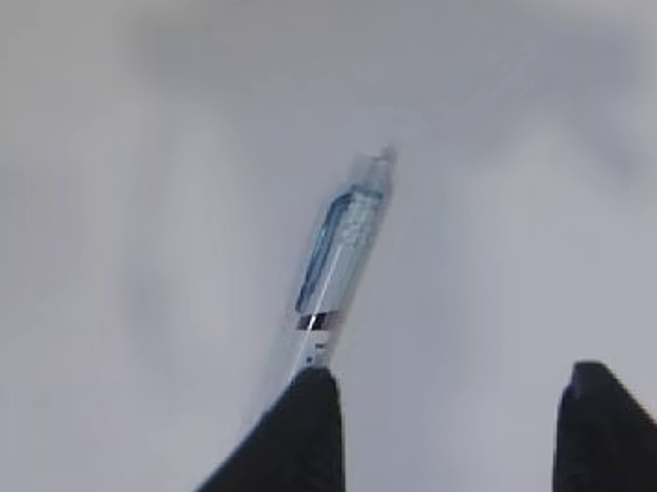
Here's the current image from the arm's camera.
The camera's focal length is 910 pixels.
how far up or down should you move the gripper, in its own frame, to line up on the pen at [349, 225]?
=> 5.9 centimeters down
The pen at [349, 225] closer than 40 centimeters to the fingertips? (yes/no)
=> Yes
